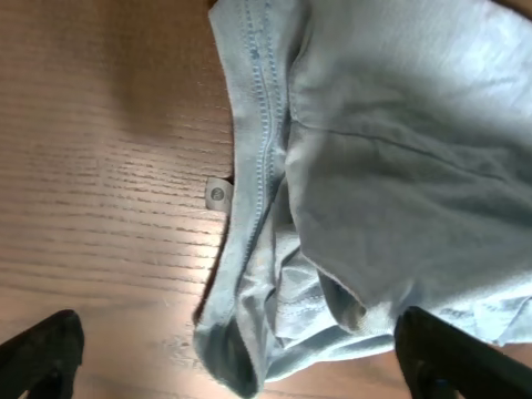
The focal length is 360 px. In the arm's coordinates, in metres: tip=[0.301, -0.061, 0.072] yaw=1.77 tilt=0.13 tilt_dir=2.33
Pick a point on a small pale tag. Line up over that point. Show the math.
Small pale tag: pixel (218, 187)
Spot straight below the gripper: (219, 203)
Error right in the image ≈ 0.001 m
Error up in the image ≈ 0.008 m
Image right, in the arm's axes = (cos(yaw), sin(yaw)) = (cos(1.77), sin(1.77)) = (-0.198, 0.980)
Image up, in the arm's axes = (-sin(yaw), cos(yaw)) = (-0.980, -0.198)
Move = error right * image right + error up * image up = 0.001 * (-0.198, 0.980) + 0.008 * (-0.980, -0.198) = (-0.008, -0.001) m
Goal = tip + move = (0.301, -0.061) + (-0.008, -0.001) = (0.293, -0.062) m
Length of the move = sqrt((-0.008)^2 + (-0.001)^2) = 0.008 m
Lined up to begin with (within 0.02 m)? 0.008 < 0.02, so yes
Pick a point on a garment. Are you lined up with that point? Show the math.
Garment: pixel (410, 101)
Spot straight below the gripper: (219, 203)
Error right in the image ≈ 0.085 m
Error up in the image ≈ 0.049 m
Image right, in the arm's axes = (cos(yaw), sin(yaw)) = (cos(1.77), sin(1.77)) = (-0.198, 0.980)
Image up, in the arm's axes = (-sin(yaw), cos(yaw)) = (-0.980, -0.198)
Move = error right * image right + error up * image up = 0.085 * (-0.198, 0.980) + 0.049 * (-0.980, -0.198) = (-0.065, 0.074) m
Goal = tip + move = (0.301, -0.061) + (-0.065, 0.074) = (0.236, 0.013) m
Length of the move = sqrt((-0.065)^2 + 0.074^2) = 0.098 m
Lined up (within 0.02 m)? 0.098 >= 0.02, so no
